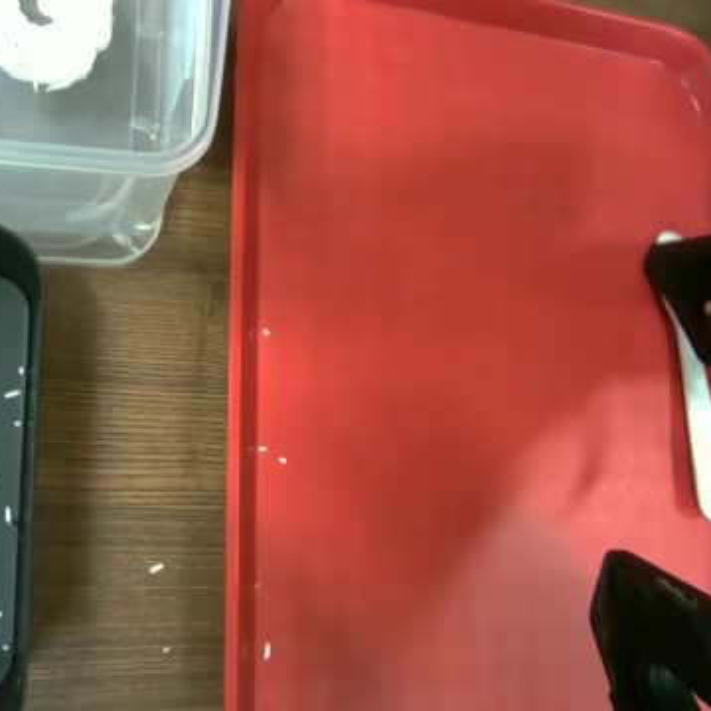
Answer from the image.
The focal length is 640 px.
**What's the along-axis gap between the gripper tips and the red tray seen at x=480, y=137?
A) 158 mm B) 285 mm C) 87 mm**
B)

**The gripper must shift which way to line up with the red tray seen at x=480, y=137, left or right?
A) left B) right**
B)

